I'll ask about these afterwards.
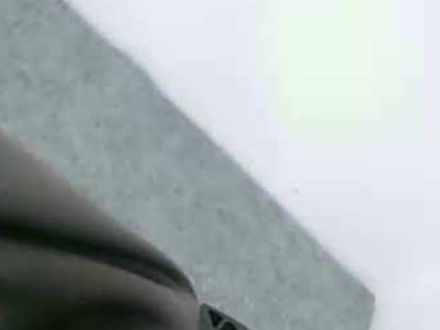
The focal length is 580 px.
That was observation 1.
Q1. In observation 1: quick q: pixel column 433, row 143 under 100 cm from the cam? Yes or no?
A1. yes

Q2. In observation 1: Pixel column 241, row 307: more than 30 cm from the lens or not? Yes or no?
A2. yes

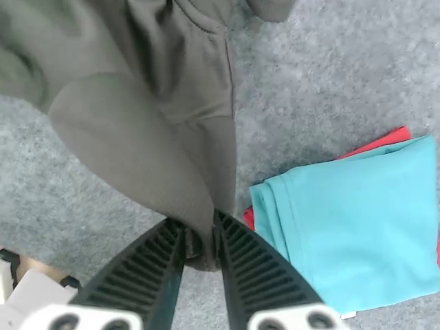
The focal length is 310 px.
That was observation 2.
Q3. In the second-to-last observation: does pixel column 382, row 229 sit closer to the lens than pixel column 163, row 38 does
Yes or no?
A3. no

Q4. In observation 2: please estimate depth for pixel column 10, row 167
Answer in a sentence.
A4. Pixel column 10, row 167 sits about 23.1 cm away.

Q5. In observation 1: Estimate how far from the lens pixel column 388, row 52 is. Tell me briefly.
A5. Estimated at 48.5 cm.

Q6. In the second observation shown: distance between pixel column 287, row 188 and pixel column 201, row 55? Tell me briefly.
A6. Somewhere around 11.9 cm.

